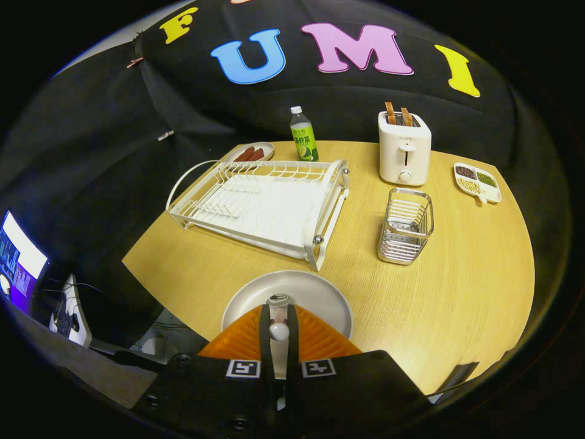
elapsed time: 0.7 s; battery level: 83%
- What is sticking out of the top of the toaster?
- Two slices of toast or bread
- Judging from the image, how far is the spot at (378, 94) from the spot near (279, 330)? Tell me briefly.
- Roughly 771 millimeters.
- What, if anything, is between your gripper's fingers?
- There is a shiny, silvery metal object between my gripper's fingers.
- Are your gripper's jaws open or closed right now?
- My gripper's jaws look closed, or nearly so.
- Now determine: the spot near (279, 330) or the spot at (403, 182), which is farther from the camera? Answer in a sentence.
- The spot at (403, 182), it's more distant.
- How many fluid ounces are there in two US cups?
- There are 16 US fluid ounces in two US cups.
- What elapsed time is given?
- 0.7 s
